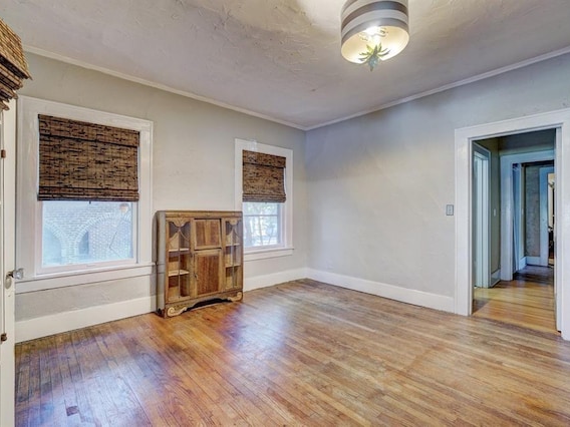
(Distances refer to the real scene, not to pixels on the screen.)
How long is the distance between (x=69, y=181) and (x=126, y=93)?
1.13m

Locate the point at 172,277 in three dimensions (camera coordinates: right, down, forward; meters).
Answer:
(-1.32, 0.74, 3.32)

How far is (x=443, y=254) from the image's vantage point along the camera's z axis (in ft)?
11.3

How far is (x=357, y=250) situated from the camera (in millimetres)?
4307

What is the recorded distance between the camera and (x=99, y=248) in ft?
9.86

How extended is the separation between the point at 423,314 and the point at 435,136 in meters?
2.09

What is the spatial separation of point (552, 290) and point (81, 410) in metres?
5.70

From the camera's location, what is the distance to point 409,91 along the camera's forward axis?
11.5 feet

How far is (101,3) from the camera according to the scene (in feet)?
6.53

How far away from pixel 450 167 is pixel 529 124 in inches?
30.5

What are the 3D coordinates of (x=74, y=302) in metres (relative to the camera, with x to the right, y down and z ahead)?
(-2.10, 0.88, 2.82)

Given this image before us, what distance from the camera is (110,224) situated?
307 centimetres

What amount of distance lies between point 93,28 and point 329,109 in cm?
284

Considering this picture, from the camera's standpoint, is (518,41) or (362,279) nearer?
(518,41)

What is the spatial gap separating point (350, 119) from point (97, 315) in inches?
162

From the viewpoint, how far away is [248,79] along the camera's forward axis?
10.4ft

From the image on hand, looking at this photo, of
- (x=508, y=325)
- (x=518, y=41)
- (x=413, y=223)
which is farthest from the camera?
(x=413, y=223)

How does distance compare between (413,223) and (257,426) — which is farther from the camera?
(413,223)

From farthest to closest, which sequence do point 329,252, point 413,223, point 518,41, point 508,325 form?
point 329,252 → point 413,223 → point 508,325 → point 518,41

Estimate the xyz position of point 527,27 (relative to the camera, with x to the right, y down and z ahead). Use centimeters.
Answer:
(188, -145, 229)

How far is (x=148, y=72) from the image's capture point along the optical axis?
298cm

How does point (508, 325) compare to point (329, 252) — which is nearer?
point (508, 325)

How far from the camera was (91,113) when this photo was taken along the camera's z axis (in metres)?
2.87
